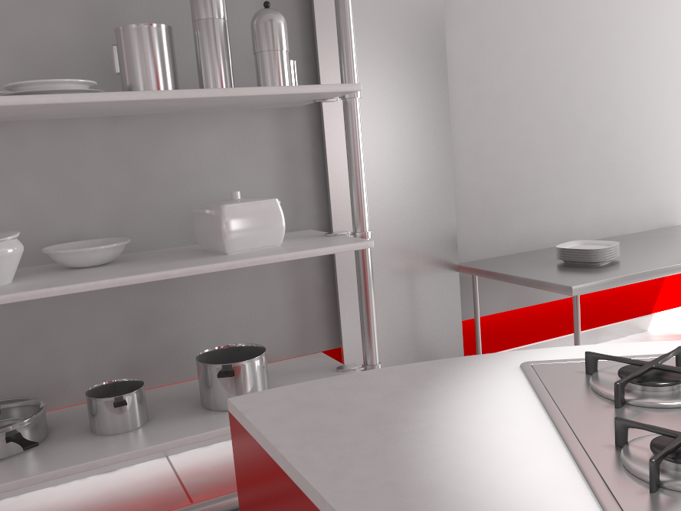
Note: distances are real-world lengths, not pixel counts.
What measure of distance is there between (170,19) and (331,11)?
2.02 feet

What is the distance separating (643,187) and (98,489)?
2.98 metres

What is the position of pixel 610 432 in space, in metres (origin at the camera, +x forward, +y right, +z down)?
(0.76, 0.30, 0.20)

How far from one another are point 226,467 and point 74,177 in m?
1.28

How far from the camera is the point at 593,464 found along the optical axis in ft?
2.28

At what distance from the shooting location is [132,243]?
2.48 meters

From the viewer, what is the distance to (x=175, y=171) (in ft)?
8.27

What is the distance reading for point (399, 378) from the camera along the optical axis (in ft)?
3.33

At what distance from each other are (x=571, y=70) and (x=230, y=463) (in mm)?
2405

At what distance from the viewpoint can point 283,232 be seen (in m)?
2.29

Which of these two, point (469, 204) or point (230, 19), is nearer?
point (230, 19)

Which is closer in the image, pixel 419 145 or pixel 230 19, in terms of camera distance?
pixel 230 19

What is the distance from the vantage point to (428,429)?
2.72 ft

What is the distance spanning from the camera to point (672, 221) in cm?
369

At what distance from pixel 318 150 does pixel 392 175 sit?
0.33 meters

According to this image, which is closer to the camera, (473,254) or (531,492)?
(531,492)

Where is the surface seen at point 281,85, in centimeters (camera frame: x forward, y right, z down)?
(213, -18, -53)

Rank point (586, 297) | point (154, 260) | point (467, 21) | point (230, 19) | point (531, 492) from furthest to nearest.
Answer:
point (586, 297) > point (467, 21) > point (230, 19) > point (154, 260) > point (531, 492)

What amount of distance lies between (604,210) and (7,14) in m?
2.80

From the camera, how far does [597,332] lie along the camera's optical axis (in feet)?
12.9

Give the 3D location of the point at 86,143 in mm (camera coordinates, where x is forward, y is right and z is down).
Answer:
(2381, -886, -391)

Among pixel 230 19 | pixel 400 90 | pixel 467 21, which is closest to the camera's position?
pixel 230 19

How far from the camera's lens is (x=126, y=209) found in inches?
96.9
